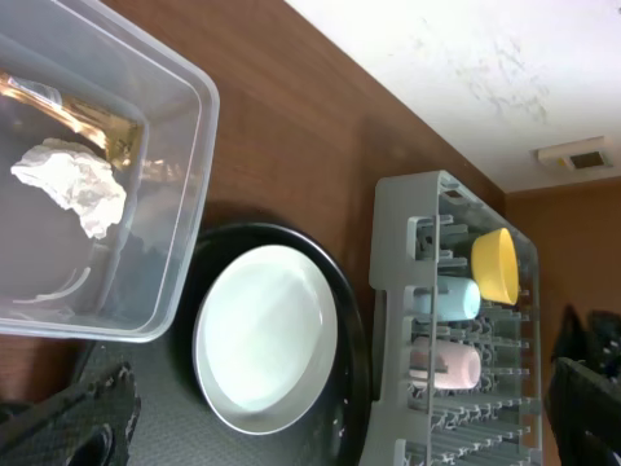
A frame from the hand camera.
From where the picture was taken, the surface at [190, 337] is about 15.3 in away.
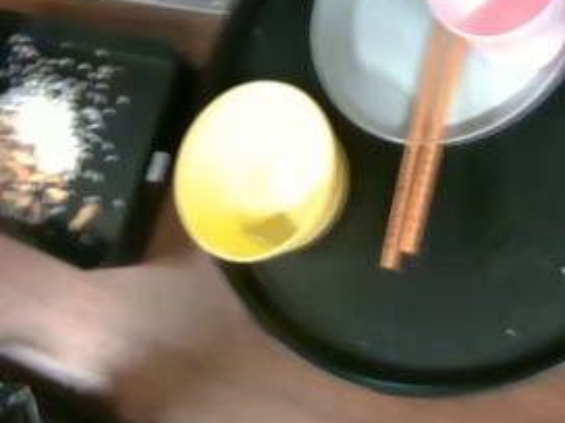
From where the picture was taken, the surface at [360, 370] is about 16.9 in away.
